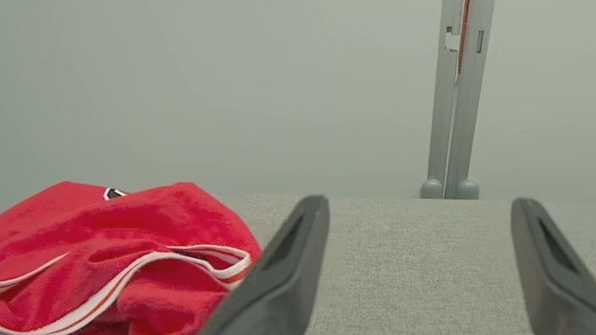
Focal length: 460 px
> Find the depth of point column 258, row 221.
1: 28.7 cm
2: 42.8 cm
2
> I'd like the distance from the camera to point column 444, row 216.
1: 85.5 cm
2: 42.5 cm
2
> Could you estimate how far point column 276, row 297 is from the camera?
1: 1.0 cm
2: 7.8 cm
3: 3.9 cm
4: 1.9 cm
2
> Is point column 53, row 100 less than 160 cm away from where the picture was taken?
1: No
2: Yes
2
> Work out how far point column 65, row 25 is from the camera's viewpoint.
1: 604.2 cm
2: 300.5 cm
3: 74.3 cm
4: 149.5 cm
3
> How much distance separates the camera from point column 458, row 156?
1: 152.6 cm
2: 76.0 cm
2
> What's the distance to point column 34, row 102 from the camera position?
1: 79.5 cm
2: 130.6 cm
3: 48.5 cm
1
